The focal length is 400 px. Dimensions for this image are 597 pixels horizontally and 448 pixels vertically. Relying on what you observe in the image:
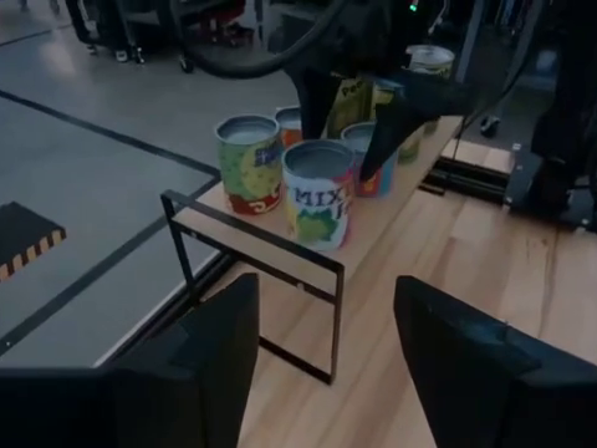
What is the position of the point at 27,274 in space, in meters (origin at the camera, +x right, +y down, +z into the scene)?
(-1.176, 0.219, 1.732)

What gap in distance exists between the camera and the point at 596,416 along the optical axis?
0.147ft

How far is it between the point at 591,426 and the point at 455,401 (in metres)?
0.03

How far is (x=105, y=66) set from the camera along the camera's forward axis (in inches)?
145.05

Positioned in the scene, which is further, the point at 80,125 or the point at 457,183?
the point at 80,125

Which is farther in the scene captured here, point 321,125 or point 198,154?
point 198,154

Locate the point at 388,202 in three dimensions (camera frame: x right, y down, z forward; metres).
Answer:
(0.098, -0.024, 0.438)

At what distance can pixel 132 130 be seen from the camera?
2.75m

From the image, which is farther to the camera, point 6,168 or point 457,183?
point 6,168

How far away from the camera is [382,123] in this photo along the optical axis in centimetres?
30.9

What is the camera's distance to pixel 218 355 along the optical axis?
2.62 inches

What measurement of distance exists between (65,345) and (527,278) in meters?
1.51

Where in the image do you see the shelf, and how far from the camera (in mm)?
(392, 212), 424 mm

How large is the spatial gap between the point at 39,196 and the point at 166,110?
1135mm

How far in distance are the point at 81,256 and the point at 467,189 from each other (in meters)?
1.71

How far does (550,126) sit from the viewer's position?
564 millimetres

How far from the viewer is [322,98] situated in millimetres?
365

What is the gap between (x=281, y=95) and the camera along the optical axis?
3.12 m
